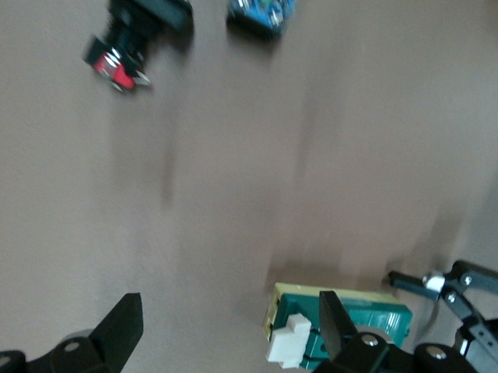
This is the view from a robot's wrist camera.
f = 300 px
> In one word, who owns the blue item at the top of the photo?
Unknown
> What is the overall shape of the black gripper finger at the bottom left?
Angular, with a blunt tip
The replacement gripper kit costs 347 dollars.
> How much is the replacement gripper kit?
The replacement gripper kit costs 347 dollars.
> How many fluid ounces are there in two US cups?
There are 16 US fluid ounces in two US cups.
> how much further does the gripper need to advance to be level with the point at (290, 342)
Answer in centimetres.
3.6 centimeters forward.
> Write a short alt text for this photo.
Black gripper fingers reach over a plain greyish surface with a few mechanical and electronic parts around its edges.
